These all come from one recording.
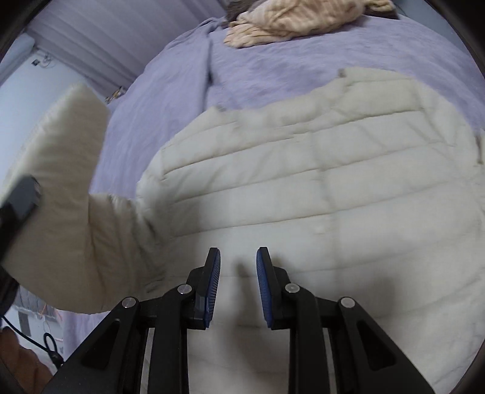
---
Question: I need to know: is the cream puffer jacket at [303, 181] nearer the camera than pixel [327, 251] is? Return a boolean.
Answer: False

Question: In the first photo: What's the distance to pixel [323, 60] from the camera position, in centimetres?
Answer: 19.6

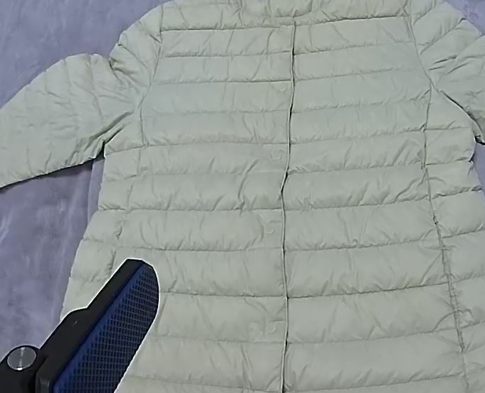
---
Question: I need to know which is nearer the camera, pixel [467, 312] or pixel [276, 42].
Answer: pixel [467, 312]

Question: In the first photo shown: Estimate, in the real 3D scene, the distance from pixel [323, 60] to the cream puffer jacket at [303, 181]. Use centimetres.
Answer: 22.4

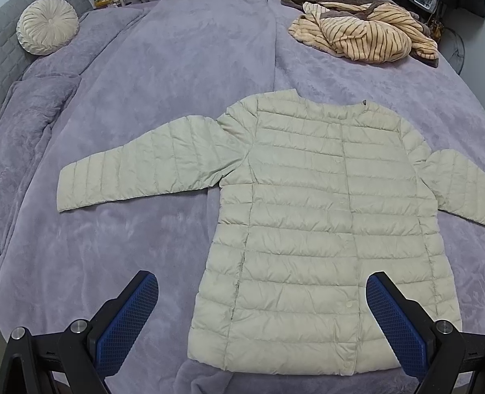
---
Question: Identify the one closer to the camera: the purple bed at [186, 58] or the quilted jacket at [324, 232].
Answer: quilted jacket

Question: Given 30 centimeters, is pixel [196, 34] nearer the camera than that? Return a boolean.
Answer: False

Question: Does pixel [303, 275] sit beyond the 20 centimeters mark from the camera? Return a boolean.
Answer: True

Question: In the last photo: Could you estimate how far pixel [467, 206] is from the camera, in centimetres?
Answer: 36.7

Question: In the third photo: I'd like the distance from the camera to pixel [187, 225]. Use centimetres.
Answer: 41.9

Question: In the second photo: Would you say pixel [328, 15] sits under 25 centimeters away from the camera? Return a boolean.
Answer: False

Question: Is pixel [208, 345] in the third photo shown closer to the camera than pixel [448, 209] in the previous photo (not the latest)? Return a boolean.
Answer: True

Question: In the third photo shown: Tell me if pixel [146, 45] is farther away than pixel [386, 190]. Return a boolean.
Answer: True

